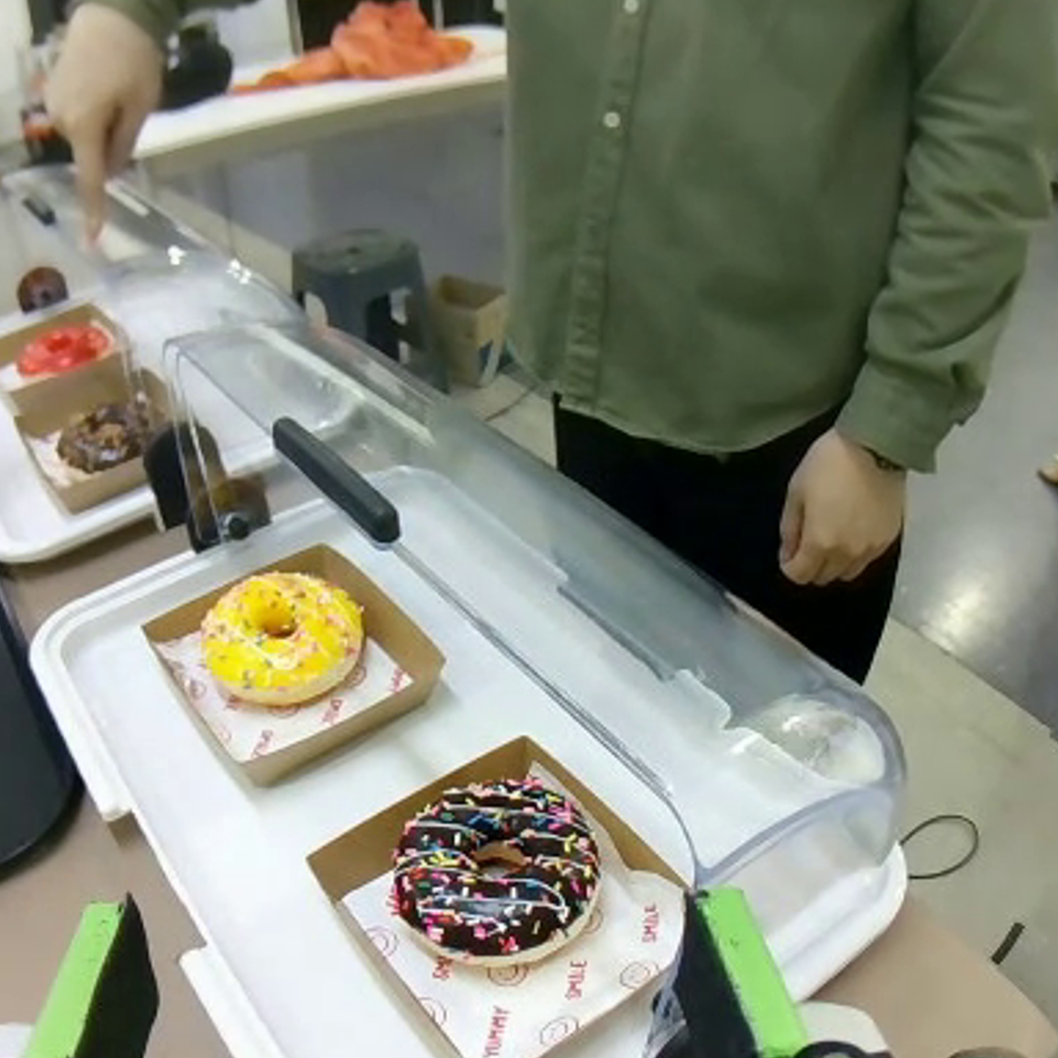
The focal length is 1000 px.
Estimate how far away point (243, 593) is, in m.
0.58
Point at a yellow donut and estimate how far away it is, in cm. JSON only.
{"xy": [285, 637], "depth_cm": 57.8}
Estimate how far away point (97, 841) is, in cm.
49.9
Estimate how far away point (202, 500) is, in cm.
62.2
